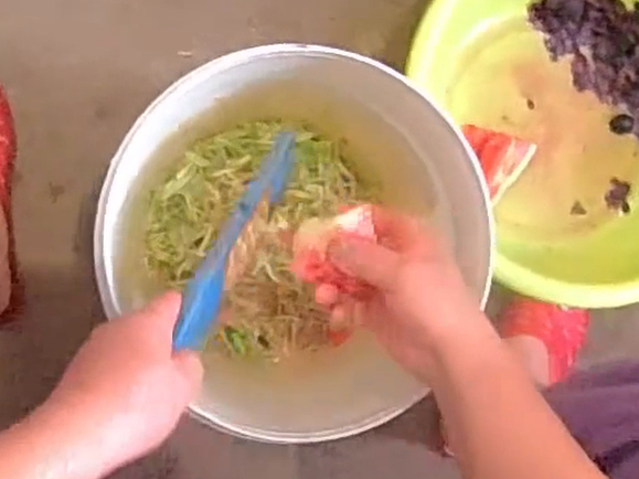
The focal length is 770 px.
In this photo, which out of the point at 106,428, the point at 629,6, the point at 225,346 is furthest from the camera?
the point at 629,6

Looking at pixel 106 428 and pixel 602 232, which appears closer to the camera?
pixel 106 428

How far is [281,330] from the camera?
28.69 inches

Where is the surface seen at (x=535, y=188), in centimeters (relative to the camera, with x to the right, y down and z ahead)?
(22.5, -5.3, 80.8)

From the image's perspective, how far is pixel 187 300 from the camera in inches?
17.38

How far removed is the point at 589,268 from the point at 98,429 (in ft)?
1.96

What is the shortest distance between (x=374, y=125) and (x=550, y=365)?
298mm

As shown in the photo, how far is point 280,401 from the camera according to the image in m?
0.67

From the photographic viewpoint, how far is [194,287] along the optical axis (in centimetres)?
44.5

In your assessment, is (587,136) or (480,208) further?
(587,136)

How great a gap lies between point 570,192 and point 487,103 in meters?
0.13

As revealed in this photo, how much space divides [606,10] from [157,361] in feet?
2.01

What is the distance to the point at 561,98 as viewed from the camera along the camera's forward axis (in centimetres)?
79.8

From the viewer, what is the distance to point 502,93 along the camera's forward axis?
79.2cm

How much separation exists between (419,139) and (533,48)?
298mm

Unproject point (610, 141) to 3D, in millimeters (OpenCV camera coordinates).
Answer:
(300, -101, 802)

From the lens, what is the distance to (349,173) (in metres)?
0.73

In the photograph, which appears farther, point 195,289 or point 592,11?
point 592,11

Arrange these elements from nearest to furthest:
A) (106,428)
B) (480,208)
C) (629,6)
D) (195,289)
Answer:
(106,428) < (195,289) < (480,208) < (629,6)

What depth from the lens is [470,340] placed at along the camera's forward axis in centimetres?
43.3

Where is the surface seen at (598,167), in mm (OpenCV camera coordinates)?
(289, -75, 805)

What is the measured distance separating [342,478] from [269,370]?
5.49 inches

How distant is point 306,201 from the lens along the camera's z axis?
2.203ft
